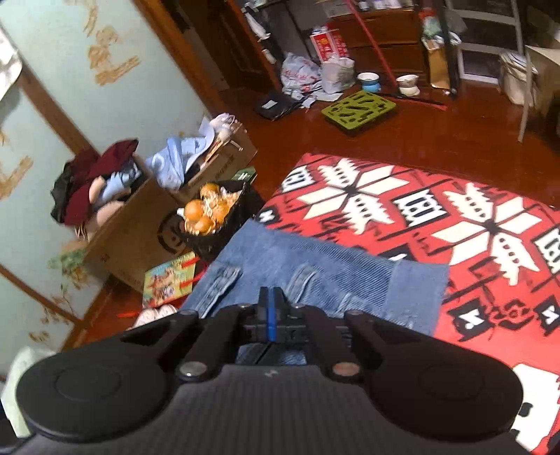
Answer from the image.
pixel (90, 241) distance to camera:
81 cm.
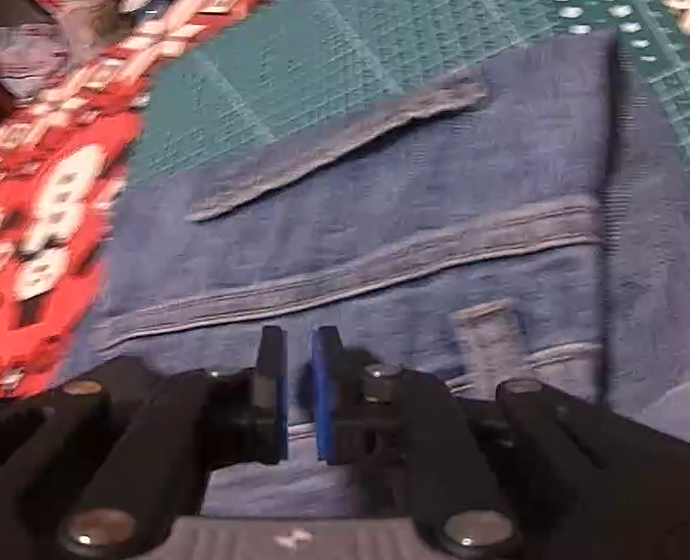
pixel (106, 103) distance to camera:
46 cm.
